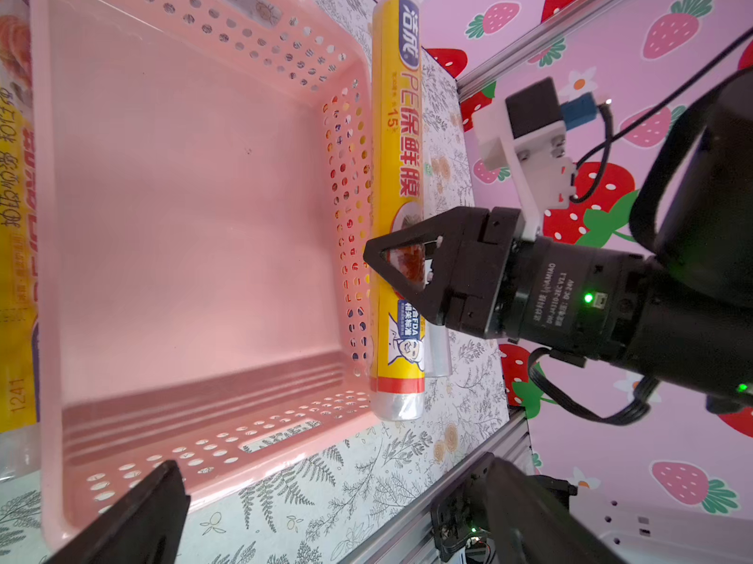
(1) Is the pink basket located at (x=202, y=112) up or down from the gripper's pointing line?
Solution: Move up.
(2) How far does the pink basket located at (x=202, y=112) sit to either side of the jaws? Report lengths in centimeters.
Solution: Maybe 12.4 cm to the left.
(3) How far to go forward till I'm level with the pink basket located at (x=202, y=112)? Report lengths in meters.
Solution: That'd be 0.254 m.
